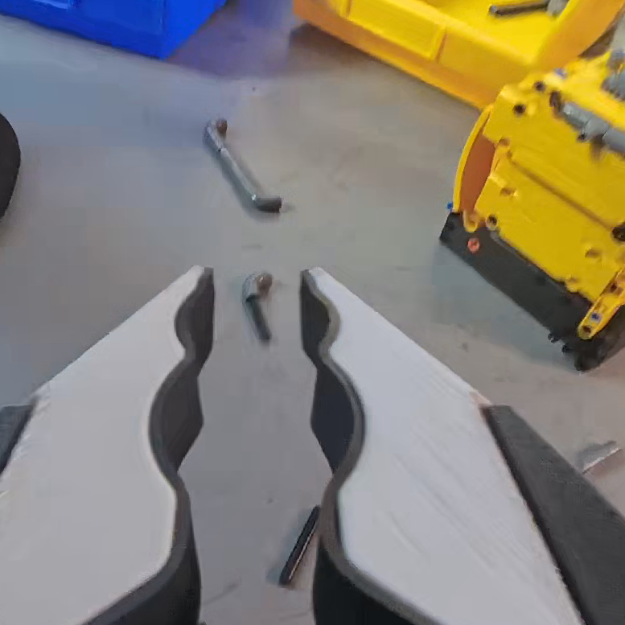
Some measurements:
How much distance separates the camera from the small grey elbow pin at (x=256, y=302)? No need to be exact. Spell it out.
Thirty centimetres.

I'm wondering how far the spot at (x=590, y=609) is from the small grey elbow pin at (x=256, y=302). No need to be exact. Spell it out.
Twenty-four centimetres.

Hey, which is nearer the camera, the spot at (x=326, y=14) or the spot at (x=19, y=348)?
The spot at (x=19, y=348).

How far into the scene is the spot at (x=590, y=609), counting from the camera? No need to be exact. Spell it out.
Seven centimetres.

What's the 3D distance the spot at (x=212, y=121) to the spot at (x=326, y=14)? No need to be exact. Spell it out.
Sixteen centimetres.

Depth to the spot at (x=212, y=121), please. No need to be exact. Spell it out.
Forty centimetres.

